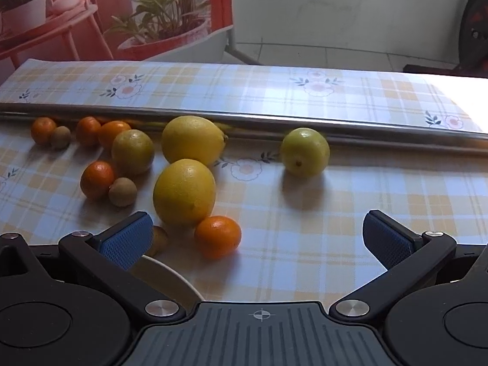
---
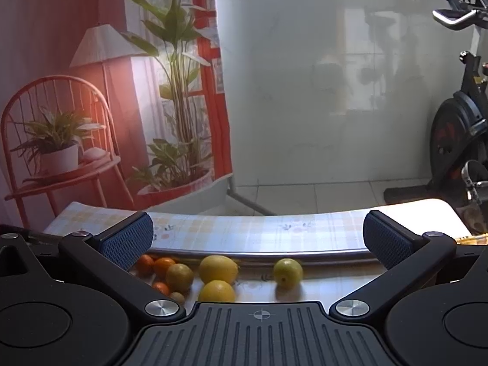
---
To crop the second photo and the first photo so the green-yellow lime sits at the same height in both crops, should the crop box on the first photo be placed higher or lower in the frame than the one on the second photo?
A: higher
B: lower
A
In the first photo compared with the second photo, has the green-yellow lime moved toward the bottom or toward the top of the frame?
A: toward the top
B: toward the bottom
A
